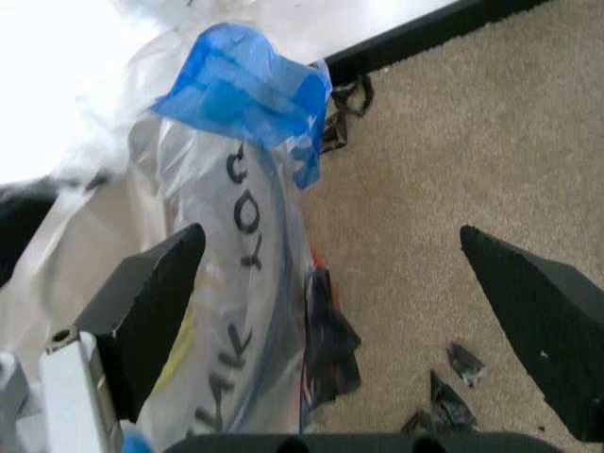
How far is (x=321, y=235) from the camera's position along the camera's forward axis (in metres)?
0.474

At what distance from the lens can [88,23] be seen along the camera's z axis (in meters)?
0.411

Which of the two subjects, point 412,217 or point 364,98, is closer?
point 412,217

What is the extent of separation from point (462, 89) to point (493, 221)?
6.20 inches

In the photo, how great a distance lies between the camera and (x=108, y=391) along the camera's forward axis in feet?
0.222

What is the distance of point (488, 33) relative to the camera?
1.480ft

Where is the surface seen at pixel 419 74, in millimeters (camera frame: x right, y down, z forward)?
(190, -185, 476)

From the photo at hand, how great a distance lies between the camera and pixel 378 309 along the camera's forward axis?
0.417 m

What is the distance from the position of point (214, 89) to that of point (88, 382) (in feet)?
0.449

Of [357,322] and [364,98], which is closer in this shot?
[357,322]

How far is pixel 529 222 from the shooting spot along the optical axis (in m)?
0.378

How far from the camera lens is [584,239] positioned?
1.159 ft

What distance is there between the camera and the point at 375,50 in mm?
475

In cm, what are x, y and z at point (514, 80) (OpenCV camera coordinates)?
(30.4, -15.9, 42.3)

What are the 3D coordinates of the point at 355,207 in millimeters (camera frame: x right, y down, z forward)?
(87, -27, 464)

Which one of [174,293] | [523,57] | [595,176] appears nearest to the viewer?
[174,293]

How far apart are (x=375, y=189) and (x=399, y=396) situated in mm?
217

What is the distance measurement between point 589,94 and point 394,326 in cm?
33.4

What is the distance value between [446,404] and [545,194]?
232 millimetres

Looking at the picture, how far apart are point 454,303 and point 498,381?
0.258ft

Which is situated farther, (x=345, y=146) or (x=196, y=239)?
(x=345, y=146)

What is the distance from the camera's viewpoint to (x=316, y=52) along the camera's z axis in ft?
1.559

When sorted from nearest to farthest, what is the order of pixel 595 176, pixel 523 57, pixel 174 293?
pixel 174 293 < pixel 595 176 < pixel 523 57
